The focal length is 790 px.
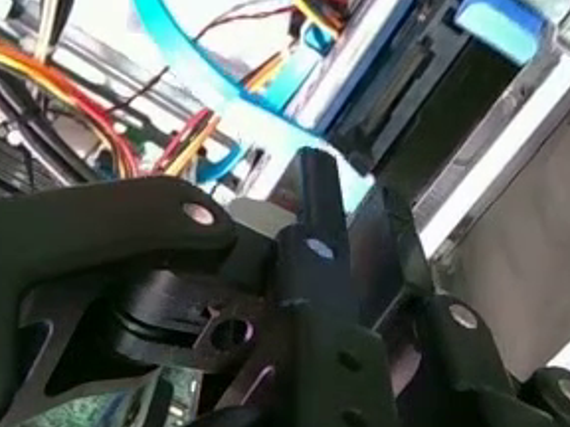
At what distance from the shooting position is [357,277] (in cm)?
14.3

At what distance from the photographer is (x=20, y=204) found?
9.7 cm

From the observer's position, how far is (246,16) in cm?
31.7

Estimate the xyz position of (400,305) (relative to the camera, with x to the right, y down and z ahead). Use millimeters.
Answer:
(19, 15, 127)

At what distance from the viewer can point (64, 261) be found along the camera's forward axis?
0.299ft

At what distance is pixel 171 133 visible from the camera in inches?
13.33

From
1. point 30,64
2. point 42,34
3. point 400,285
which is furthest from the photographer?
point 42,34

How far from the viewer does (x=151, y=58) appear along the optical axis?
1.081ft

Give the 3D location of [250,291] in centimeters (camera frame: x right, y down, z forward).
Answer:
(-0.5, 1.2, 11.6)

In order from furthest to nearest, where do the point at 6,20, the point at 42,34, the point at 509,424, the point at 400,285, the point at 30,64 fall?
the point at 6,20
the point at 42,34
the point at 30,64
the point at 400,285
the point at 509,424

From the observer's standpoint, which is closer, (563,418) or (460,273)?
(563,418)

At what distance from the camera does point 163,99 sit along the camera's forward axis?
1.099 ft

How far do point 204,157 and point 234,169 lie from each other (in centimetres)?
1.3

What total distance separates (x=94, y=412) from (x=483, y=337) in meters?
0.314

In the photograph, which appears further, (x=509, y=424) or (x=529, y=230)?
(x=529, y=230)

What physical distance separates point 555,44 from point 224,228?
3.38 inches

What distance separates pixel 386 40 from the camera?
17.3 cm

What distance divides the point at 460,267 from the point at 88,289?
0.249m

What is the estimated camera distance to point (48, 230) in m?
0.095

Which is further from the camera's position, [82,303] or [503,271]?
[503,271]

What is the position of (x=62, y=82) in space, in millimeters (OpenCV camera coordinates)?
(-68, -40, 242)

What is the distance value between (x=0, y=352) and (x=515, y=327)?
21.2 centimetres
